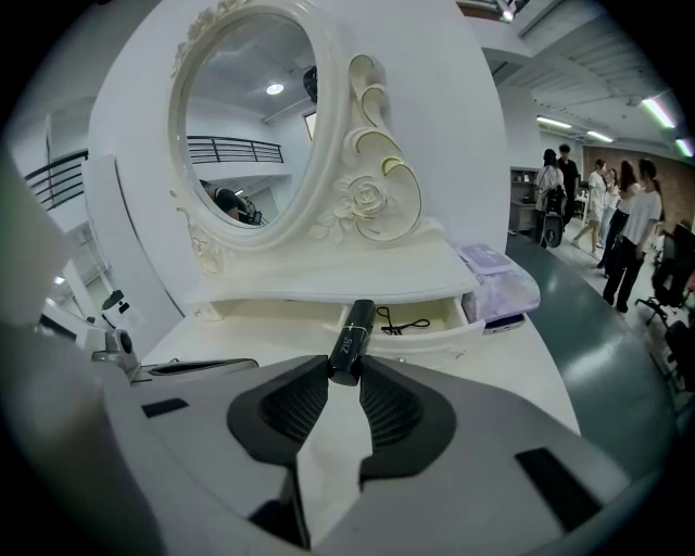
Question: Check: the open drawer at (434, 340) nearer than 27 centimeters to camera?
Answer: Yes

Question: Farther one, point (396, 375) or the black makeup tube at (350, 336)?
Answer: The black makeup tube at (350, 336)

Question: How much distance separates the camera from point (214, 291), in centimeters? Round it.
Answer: 36 centimeters

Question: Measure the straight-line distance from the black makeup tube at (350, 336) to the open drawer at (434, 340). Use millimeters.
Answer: 84 millimeters

